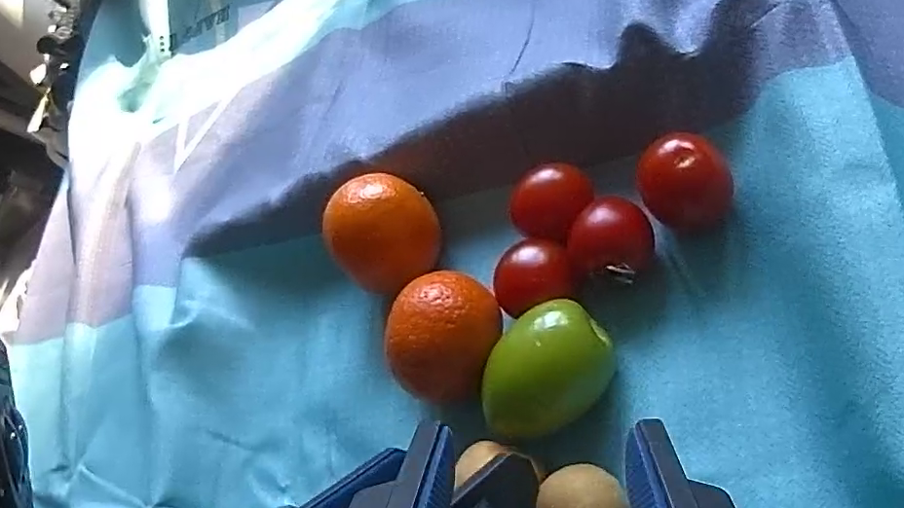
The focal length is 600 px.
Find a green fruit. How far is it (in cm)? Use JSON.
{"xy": [554, 363], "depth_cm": 16.4}
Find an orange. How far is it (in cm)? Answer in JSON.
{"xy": [382, 227], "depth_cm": 20.4}
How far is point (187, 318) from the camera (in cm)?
24.4
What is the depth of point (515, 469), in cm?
15.3
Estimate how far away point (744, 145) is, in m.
0.18
